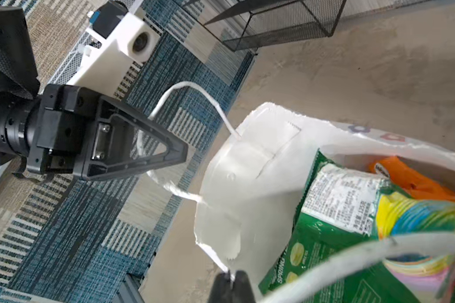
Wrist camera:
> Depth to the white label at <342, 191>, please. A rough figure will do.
23 cm
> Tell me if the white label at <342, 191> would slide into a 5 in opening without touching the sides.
yes
